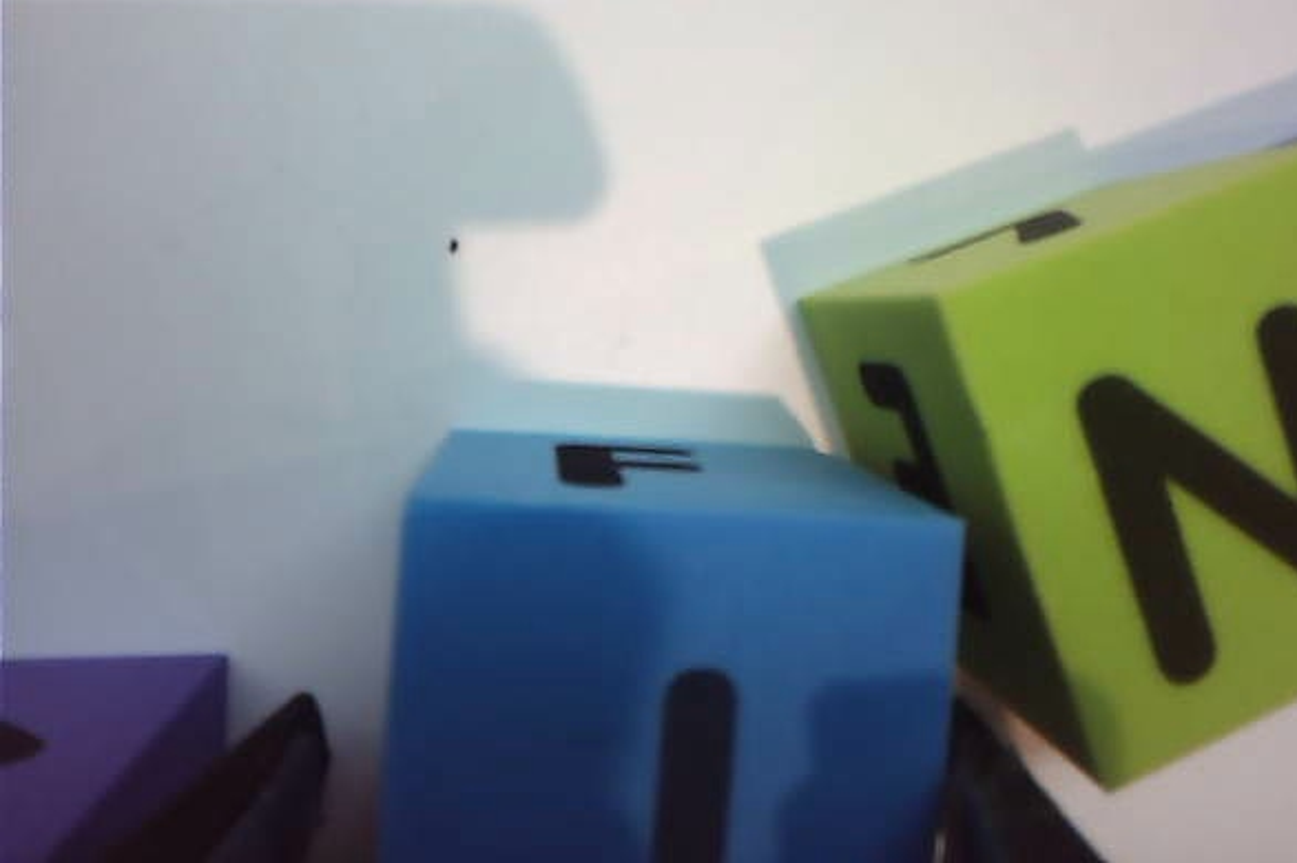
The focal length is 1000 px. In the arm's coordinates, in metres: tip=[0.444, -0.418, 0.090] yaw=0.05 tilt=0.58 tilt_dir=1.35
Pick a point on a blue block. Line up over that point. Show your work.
Blue block: pixel (676, 653)
Going straight down, the gripper lands at: (628, 737)
Offset right in the image ≈ 0.002 m
Offset up in the image ≈ 0.010 m
Image right, in the arm's axes = (cos(yaw), sin(yaw)) = (cos(0.05), sin(0.05)) = (0.999, 0.050)
Image up, in the arm's axes = (-sin(yaw), cos(yaw)) = (-0.050, 0.999)
Move = offset right * image right + offset up * image up = 0.002 * (0.999, 0.050) + 0.010 * (-0.050, 0.999) = (0.001, 0.010) m
New position = tip + move = (0.444, -0.418) + (0.001, 0.010) = (0.445, -0.408) m
Distance to move = sqrt(0.001^2 + 0.010^2) = 0.010 m
Lined up before the move (within 0.02 m)? 0.010 < 0.02, so yes
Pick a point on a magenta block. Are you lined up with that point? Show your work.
Magenta block: pixel (111, 735)
Going straight down, the gripper lands at: (628, 737)
Offset right in the image ≈ -0.050 m
Offset up in the image ≈ -0.002 m
Image right, in the arm's axes = (cos(yaw), sin(yaw)) = (cos(0.05), sin(0.05)) = (0.999, 0.050)
Image up, in the arm's axes = (-sin(yaw), cos(yaw)) = (-0.050, 0.999)
Move = offset right * image right + offset up * image up = -0.050 * (0.999, 0.050) + (-0.002) * (-0.050, 0.999) = (-0.050, -0.004) m
New position = tip + move = (0.444, -0.418) + (-0.050, -0.004) = (0.394, -0.422) m
Distance to move = sqrt((-0.050)^2 + (-0.004)^2) = 0.050 m
Lined up (within 0.02 m)? 0.050 >= 0.02, so no
